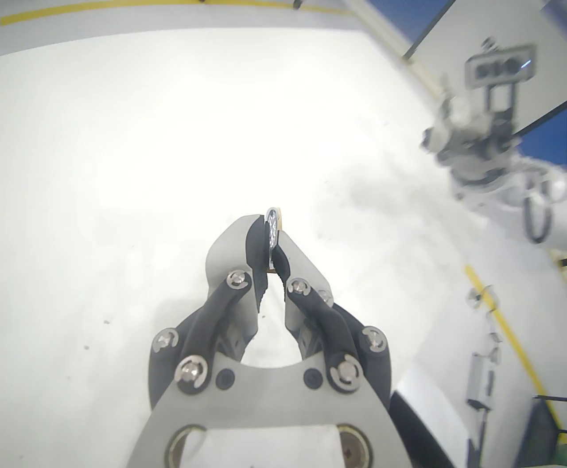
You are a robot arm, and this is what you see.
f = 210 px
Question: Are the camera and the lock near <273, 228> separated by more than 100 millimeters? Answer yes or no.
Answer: Yes.

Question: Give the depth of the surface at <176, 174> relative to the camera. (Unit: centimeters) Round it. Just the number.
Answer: 23

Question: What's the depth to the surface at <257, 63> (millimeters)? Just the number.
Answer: 323

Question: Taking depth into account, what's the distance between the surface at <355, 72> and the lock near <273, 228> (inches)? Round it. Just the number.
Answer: 18

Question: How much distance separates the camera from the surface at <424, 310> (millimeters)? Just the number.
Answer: 280

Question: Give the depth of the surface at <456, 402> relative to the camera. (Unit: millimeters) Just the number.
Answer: 1056

